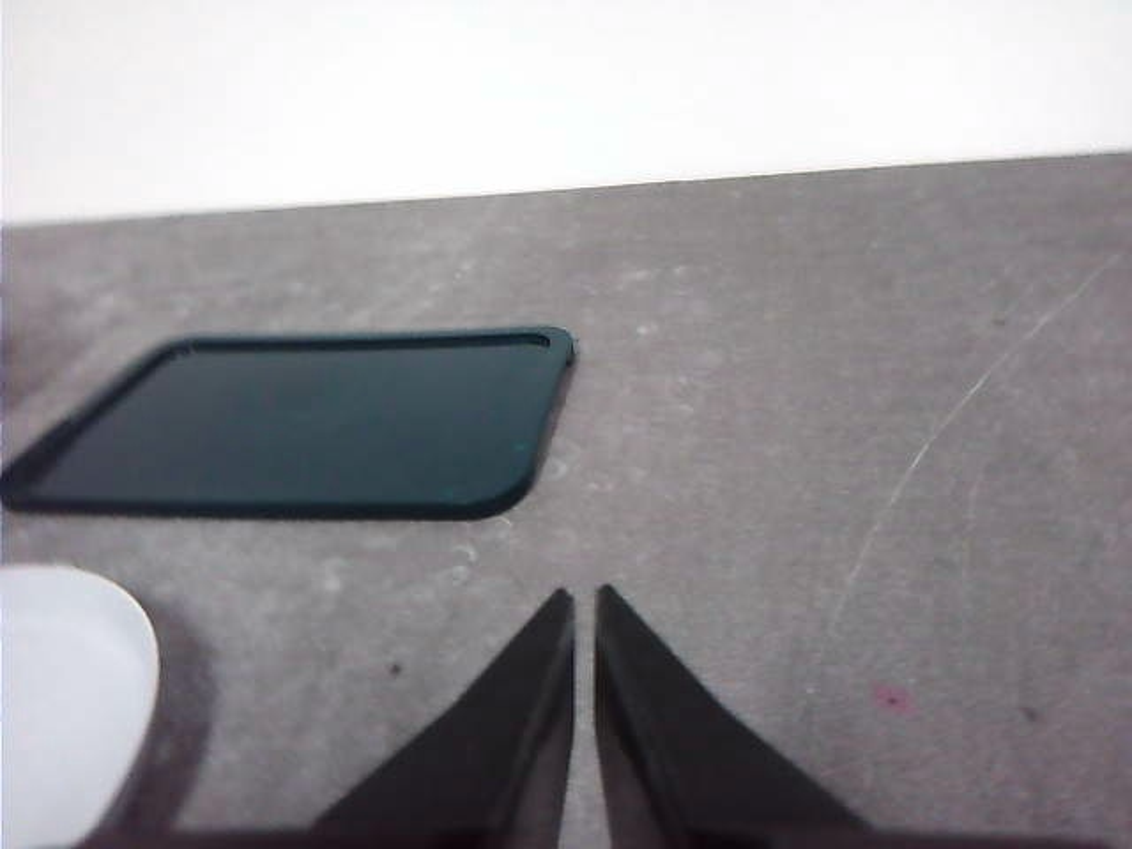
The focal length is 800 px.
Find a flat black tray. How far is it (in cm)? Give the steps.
Location: (303, 425)
Edge pixels: (39, 437), (554, 421)
Apparent span = sqrt((554 - 39)**2 + (437 - 421)**2) = 515 px
Actual span ~ 27.2 cm
Distance = focal length * actual span / apparent span = 800 * 27.2 / 515 = 42.3 cm
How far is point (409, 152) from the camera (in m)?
0.695
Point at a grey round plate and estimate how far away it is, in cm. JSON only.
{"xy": [64, 699], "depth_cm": 26.9}
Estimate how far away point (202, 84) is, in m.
0.686
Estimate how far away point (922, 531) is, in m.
0.294
